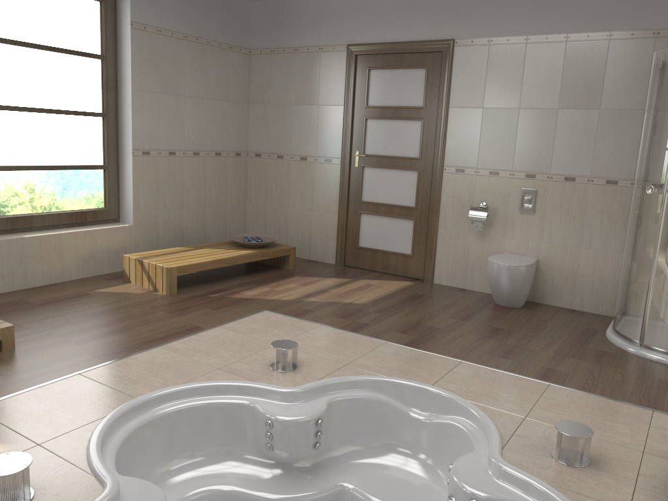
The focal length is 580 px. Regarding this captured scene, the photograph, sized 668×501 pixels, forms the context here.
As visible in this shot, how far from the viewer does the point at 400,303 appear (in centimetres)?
459

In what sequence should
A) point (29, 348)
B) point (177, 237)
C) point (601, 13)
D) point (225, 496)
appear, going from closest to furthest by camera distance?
point (225, 496), point (29, 348), point (601, 13), point (177, 237)

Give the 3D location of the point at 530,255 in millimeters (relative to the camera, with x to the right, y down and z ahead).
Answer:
(1627, 41, 4802)

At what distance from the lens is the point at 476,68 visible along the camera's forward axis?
484 centimetres

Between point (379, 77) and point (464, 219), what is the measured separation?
1542 millimetres

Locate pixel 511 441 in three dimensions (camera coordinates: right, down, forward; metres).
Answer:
(0.77, 0.83, 2.50)

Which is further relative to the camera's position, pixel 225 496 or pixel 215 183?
pixel 215 183

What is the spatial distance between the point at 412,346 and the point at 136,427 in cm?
174

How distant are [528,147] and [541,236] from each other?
730 millimetres

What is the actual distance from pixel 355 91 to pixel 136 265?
2.57m

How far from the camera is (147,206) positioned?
528cm

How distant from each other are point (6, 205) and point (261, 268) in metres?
2.19

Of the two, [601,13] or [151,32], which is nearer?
[601,13]

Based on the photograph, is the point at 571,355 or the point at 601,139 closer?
the point at 571,355

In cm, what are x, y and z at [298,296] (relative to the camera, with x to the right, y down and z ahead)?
(-28, 37, 462)

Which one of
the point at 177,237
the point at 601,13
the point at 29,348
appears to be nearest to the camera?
the point at 29,348

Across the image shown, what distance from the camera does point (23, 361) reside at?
3079mm

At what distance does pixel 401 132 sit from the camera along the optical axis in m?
5.32

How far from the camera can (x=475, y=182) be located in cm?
497

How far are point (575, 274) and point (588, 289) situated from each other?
16 cm

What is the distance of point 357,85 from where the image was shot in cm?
549

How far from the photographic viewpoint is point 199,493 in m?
2.70

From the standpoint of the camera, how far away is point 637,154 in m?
4.28
